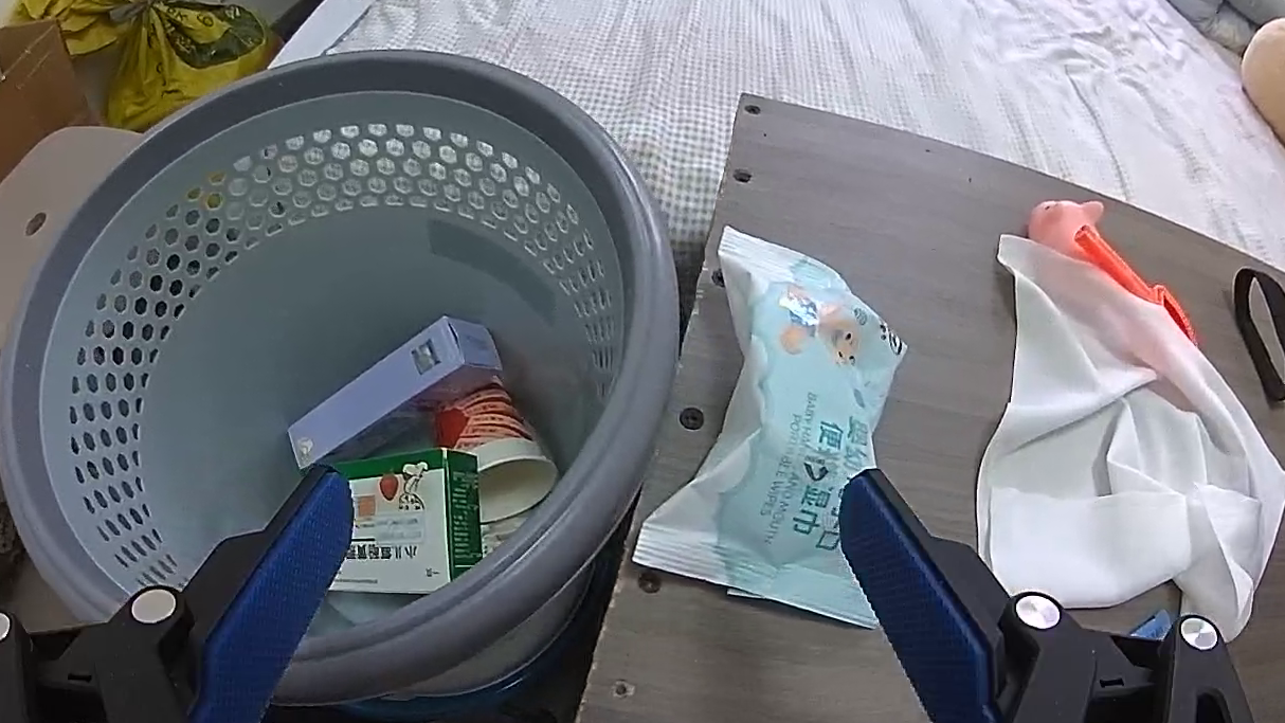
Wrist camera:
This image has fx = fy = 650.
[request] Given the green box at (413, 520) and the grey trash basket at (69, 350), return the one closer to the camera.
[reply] The grey trash basket
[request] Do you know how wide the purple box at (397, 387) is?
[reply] 4.2 centimeters
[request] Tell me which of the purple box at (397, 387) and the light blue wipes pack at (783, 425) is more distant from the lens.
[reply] The purple box
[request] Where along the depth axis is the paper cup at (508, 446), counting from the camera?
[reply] 37.5 centimeters
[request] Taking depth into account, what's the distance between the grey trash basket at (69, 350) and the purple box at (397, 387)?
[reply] 19.3 centimeters
